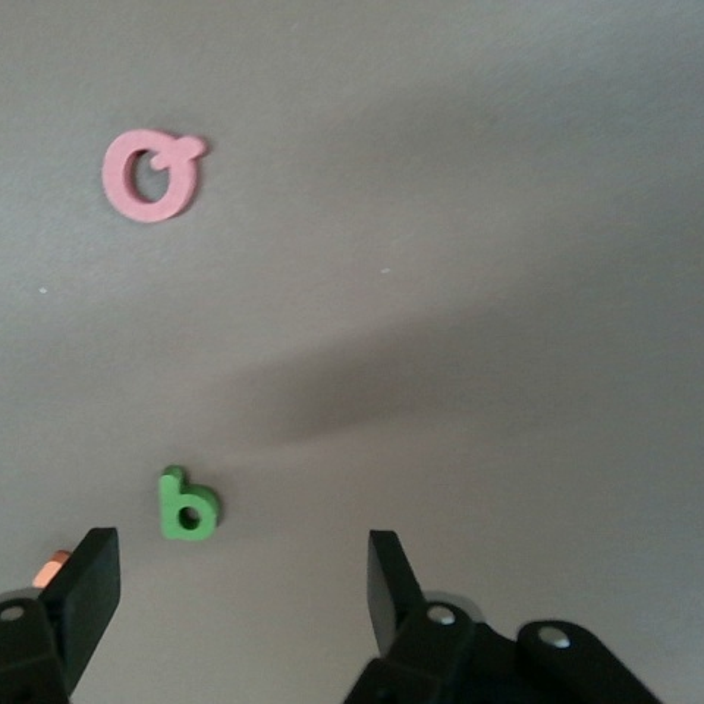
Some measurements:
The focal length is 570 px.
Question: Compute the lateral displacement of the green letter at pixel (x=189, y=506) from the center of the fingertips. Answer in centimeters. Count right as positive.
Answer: -2.9

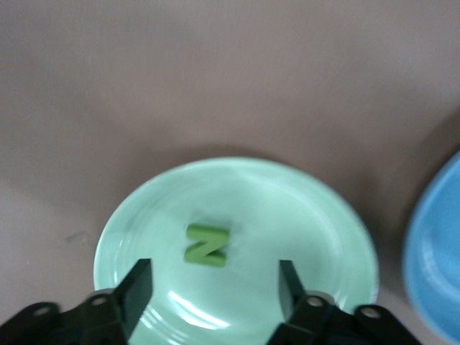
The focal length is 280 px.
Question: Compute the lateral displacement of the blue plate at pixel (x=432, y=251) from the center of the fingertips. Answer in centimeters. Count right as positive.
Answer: 15.5

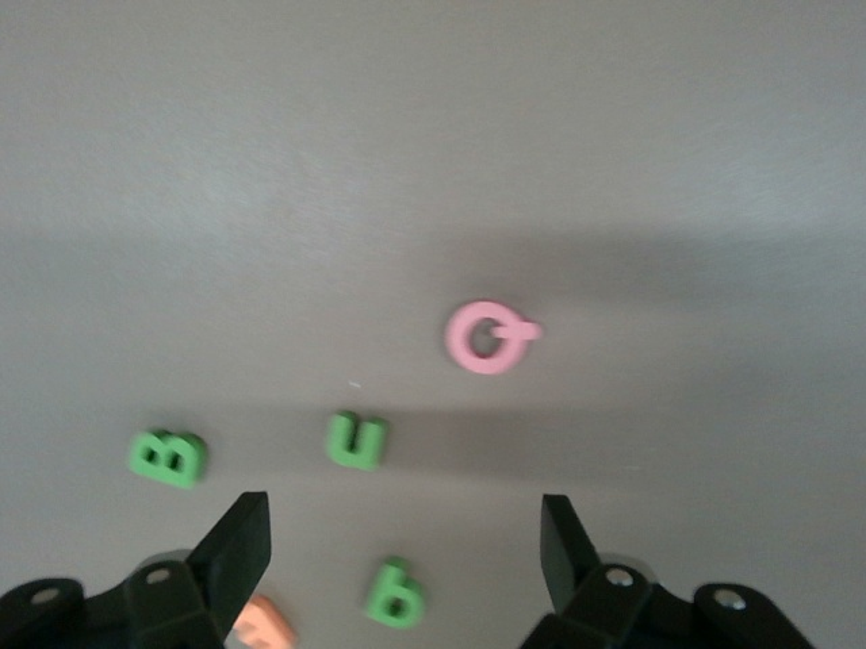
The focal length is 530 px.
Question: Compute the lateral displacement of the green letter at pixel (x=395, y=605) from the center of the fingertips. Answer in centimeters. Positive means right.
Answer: -1.1

